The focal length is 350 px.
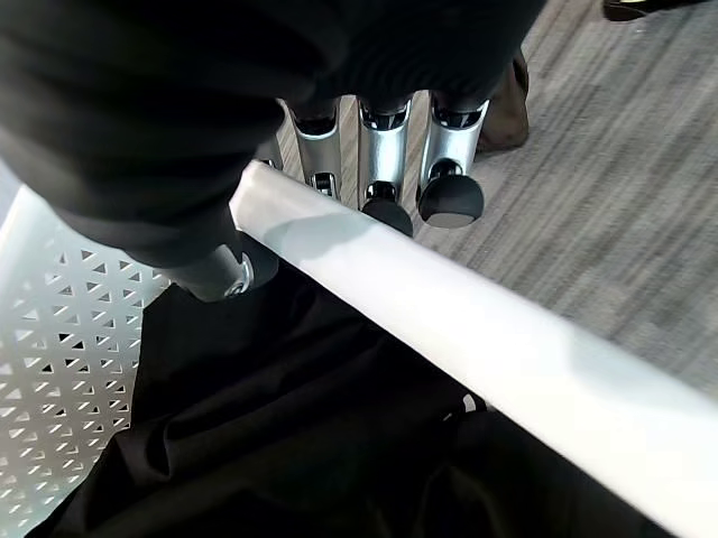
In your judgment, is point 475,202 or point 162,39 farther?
point 475,202

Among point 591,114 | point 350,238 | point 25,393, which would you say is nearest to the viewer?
point 350,238

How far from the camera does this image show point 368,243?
0.095 m

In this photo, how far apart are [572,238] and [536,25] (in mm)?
524

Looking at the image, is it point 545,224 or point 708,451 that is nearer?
point 708,451

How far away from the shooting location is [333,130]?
11.0 centimetres

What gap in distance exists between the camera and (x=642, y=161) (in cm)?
61.4

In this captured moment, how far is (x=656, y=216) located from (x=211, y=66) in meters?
0.768

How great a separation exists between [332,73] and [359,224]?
0.042 metres

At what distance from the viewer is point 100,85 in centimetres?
3.8

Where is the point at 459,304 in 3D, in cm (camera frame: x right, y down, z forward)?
(2.8, 0.5, 8.4)

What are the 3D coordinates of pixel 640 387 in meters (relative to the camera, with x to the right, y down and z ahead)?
(0.058, 0.020, 0.069)

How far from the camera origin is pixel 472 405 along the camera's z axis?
0.156 m

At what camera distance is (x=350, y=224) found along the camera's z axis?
0.323 feet

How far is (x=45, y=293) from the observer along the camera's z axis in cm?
12.4

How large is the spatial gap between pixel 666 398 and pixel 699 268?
67.2cm

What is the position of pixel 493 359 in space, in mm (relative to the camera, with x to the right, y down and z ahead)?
(34, 17, 80)

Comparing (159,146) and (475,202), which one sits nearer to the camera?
(159,146)

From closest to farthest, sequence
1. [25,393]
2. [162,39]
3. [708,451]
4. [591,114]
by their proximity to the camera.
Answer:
1. [162,39]
2. [708,451]
3. [25,393]
4. [591,114]

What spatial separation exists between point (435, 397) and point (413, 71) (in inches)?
4.93

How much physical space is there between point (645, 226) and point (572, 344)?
2.310ft

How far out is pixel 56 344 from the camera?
5.31 inches

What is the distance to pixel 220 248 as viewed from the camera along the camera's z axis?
78 mm
